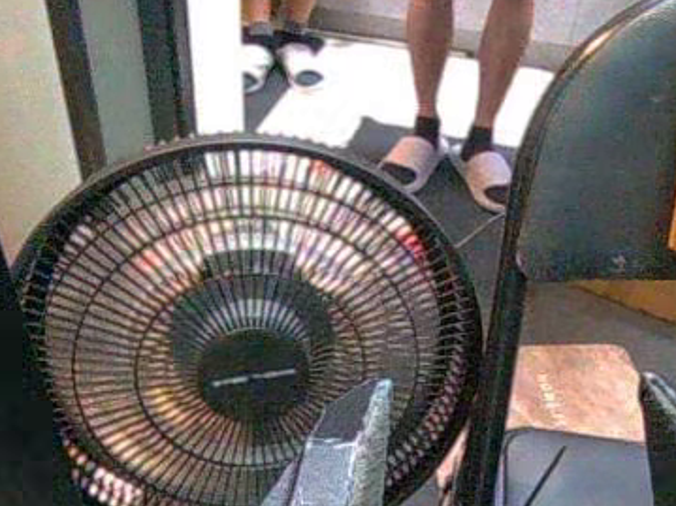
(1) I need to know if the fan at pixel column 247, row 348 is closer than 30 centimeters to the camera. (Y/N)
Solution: N.
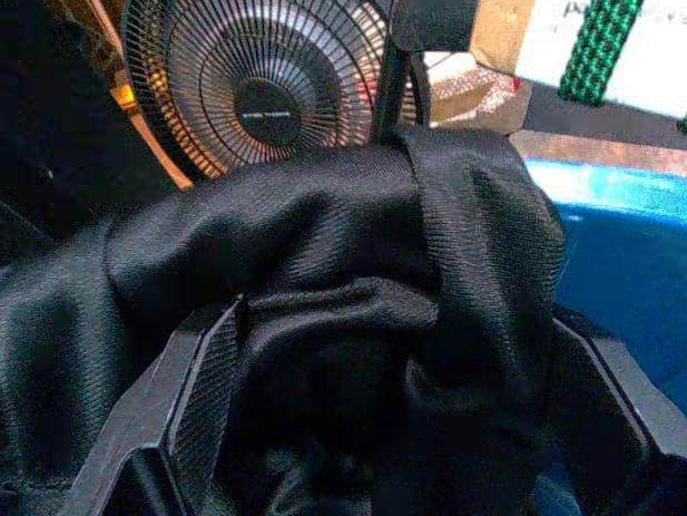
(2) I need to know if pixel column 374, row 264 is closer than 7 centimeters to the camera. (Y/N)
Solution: N.
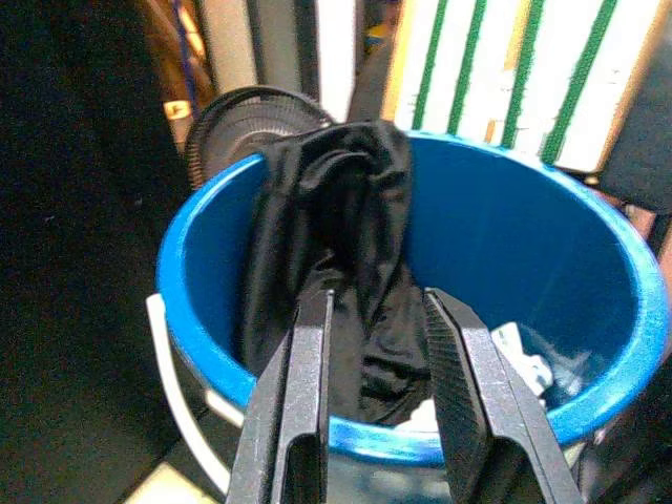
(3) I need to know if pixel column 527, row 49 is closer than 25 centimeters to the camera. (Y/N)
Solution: N.
